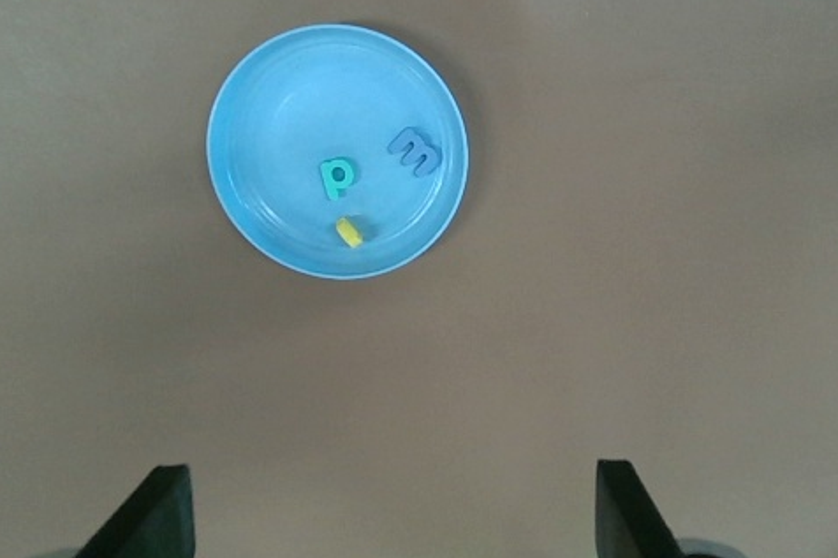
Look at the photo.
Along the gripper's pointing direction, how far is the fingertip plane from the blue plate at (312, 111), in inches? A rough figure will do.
Around 15 in to go.
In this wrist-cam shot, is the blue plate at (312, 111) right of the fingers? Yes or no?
no
